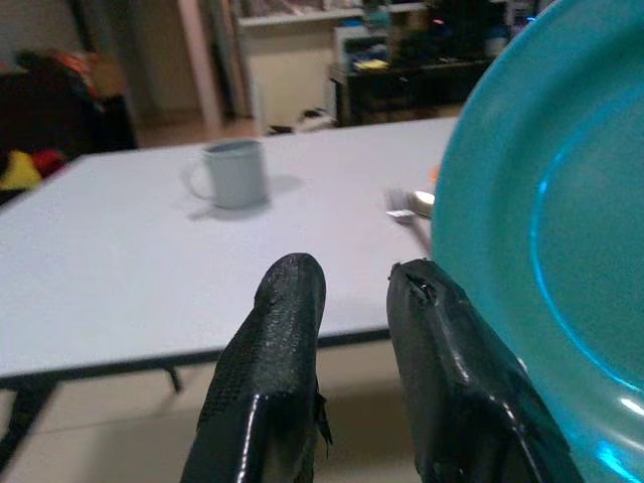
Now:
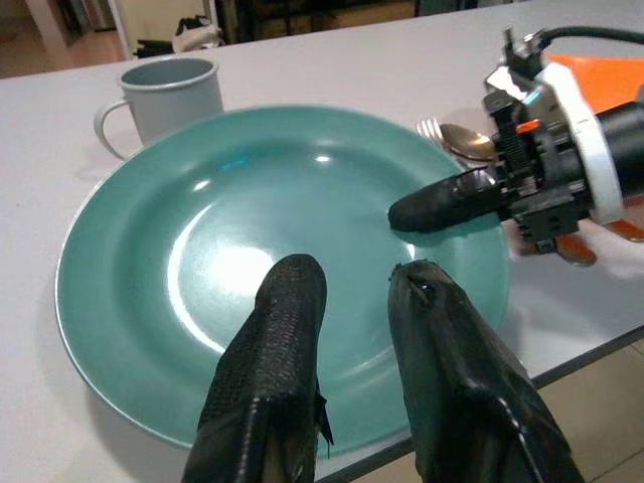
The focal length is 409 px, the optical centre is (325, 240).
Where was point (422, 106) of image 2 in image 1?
[407, 182]
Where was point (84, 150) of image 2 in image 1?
[173, 194]
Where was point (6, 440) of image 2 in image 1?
[71, 317]
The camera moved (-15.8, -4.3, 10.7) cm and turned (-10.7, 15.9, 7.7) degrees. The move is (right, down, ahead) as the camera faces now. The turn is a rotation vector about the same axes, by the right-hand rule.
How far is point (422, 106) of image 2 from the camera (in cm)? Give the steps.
Match in image 1: (407, 182)
Lens distortion: small
With the camera's turn undone = (407, 182) rotated by (10.7, -15.9, -7.7) degrees = (279, 99)
Disparity in x = 279 − 422 = -143 px
Pixels from centre = 279 − 325 = -46 px
Depth = (focal length × move right − pixels from centre × move ahead) / disparity = (409 × (-15.8) − (-46) × 10.7) / (-143) = (-6462.2 − (-492.2)) / (-143) = -5970 / (-143) = 41.7 cm
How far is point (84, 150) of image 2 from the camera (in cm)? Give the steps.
Match in image 1: (173, 194)
Lens distortion: small
With the camera's turn undone = (173, 194) rotated by (10.7, -15.9, -7.7) degrees = (3, 133)
Disparity in x = 3 − 84 = -81 px
Pixels from centre = 3 − 325 = -322 px
Depth = (focal length × move right − pixels from centre × move ahead) / disparity = (409 × (-15.8) − (-322) × 10.7) / (-81) = (-6462.2 − (-3445.4)) / (-81) = -3016.8 / (-81) = 37.2 cm
